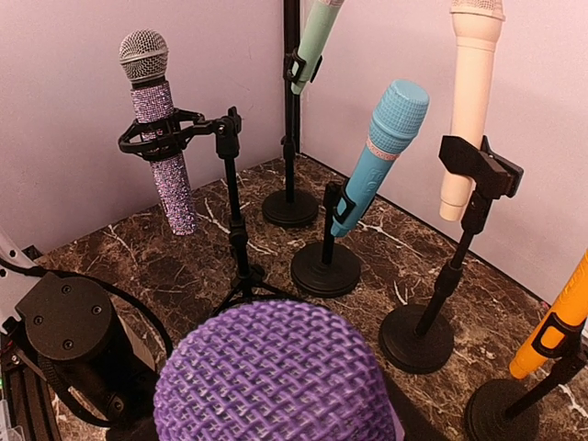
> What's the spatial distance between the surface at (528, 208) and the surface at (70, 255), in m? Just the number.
0.848
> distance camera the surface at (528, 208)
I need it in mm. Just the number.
421
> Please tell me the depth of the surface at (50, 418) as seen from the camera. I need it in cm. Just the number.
27.6
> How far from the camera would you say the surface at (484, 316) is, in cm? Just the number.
41.0
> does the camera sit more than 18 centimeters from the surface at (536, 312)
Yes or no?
yes
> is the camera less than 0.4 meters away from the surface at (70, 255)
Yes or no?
no
